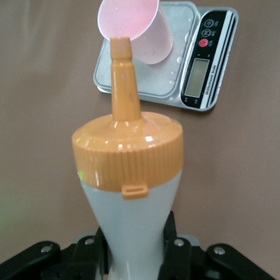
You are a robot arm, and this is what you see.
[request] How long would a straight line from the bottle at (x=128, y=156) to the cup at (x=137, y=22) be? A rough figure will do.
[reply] My estimate is 222 mm.
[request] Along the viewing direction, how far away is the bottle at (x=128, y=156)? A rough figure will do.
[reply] Somewhere near 89 mm.
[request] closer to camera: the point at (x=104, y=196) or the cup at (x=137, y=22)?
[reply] the point at (x=104, y=196)
